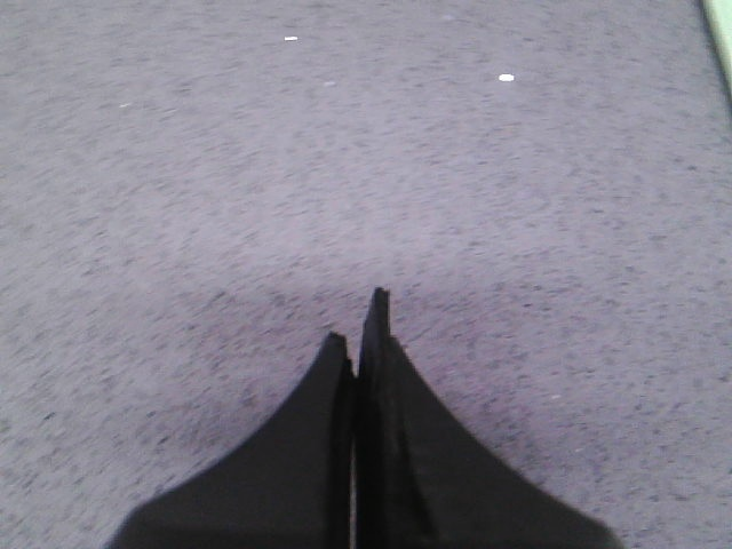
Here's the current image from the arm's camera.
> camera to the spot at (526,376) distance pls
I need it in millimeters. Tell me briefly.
From the lens, the spot at (526,376) is about 266 millimeters away.
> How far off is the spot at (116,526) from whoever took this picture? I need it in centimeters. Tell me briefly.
The depth of the spot at (116,526) is 24 centimeters.
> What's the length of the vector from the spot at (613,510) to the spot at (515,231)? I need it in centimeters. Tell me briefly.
The spot at (613,510) and the spot at (515,231) sit about 13 centimeters from each other.
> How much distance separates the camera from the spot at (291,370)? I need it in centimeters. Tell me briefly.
From the viewpoint of this photo, the spot at (291,370) is 27 centimeters away.
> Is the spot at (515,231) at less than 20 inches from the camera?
yes
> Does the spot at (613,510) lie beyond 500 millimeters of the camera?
no
